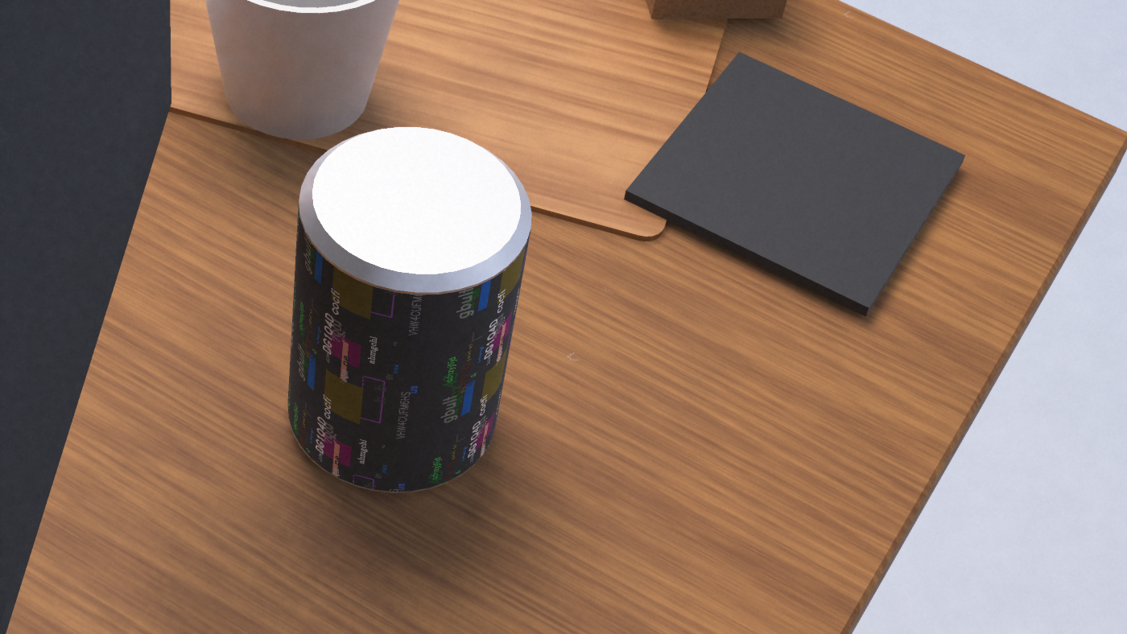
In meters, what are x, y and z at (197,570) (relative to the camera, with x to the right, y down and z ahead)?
(-0.121, 0.084, 0.641)

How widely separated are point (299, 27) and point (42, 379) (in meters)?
0.269

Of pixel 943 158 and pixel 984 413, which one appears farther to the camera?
pixel 984 413

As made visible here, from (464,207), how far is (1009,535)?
53.48 inches

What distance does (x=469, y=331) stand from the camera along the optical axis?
2.019 feet

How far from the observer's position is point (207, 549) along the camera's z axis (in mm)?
647

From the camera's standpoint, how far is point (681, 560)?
0.671m

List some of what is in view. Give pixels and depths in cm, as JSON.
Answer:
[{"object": "can", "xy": [404, 306], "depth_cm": 59.8}]

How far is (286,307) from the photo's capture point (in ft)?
2.374

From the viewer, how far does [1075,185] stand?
32.76 inches

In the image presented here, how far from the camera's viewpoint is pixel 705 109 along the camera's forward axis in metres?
0.820

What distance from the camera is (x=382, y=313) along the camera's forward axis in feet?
1.974

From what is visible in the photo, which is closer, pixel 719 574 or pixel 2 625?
pixel 2 625

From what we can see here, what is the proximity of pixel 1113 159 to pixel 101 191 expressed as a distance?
486mm

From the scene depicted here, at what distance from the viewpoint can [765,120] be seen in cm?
82.0

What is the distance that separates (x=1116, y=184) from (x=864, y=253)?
1.557m

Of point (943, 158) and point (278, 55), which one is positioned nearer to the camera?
point (278, 55)

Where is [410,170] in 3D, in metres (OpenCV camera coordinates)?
(-0.049, -0.047, 0.623)
